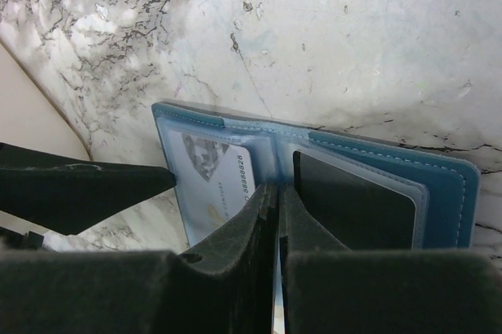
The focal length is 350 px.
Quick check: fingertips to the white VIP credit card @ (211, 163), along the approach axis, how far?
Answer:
15 millimetres
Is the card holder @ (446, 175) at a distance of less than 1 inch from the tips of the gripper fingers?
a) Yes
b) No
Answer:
b
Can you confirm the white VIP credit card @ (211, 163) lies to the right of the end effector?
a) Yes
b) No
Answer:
b
